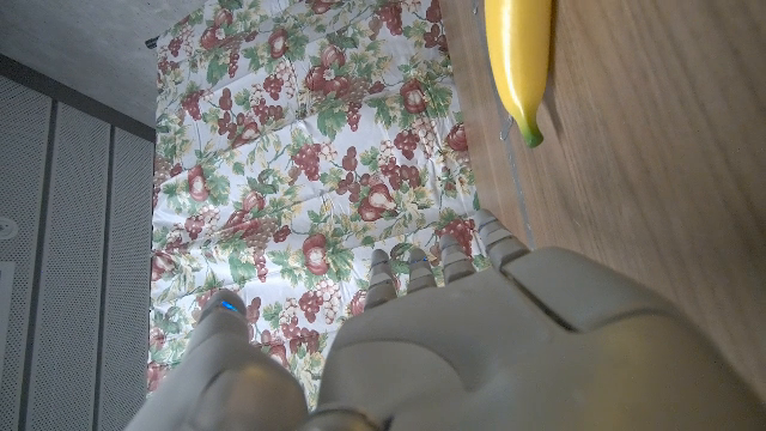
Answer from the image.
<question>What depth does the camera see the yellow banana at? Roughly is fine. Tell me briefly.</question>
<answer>17 centimetres.</answer>
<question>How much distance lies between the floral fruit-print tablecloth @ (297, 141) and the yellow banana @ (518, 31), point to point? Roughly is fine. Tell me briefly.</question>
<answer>They're about 61 centimetres apart.</answer>
